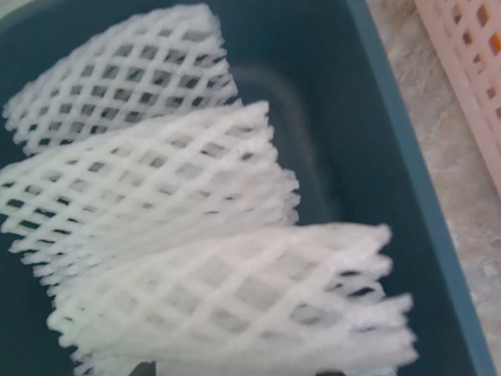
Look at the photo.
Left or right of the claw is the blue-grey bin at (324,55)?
right
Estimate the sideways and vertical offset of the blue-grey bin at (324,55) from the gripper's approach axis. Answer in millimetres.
right 34 mm and up 88 mm
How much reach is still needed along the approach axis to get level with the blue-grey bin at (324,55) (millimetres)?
61 mm
